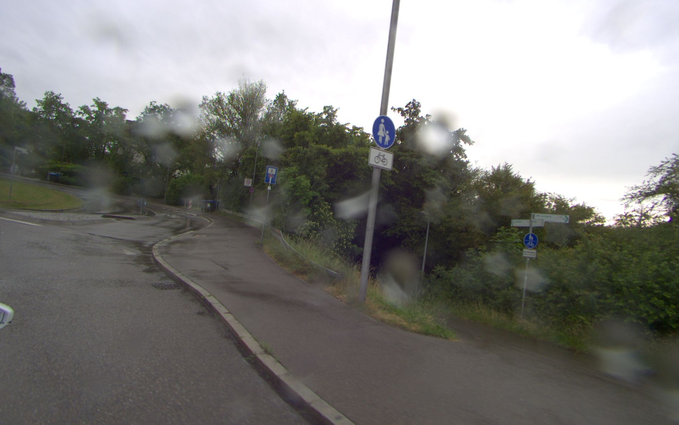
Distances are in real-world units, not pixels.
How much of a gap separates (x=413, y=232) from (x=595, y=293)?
9.81 meters

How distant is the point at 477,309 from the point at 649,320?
4.93 m

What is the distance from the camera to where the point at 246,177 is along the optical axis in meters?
32.5

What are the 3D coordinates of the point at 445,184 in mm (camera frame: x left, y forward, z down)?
(-5136, 17232, -1783)

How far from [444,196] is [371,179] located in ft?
14.1

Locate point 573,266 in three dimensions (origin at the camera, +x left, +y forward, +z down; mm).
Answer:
(-6846, 10293, 1254)

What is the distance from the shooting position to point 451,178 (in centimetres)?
1958

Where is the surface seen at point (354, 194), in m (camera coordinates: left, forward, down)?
(-0.74, 18.91, -1.44)

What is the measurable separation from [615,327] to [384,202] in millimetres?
11621

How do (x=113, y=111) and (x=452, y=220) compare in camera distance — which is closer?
(x=452, y=220)

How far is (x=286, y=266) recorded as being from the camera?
9.22m

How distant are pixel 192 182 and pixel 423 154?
1499 inches

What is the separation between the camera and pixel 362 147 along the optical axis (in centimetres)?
1715

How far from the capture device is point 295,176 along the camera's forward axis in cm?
1446

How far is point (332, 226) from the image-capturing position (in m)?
15.2

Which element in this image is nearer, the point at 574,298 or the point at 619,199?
the point at 574,298

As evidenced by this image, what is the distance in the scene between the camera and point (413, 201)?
21599 mm

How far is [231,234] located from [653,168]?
58.4 ft

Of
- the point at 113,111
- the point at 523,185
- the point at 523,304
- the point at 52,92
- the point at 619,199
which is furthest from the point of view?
the point at 113,111

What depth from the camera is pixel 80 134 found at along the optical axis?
63.5 meters

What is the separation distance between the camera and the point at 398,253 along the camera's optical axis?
22.7 m

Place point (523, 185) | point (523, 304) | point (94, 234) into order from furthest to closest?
point (523, 185) > point (94, 234) > point (523, 304)

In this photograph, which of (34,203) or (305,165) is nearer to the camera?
(305,165)
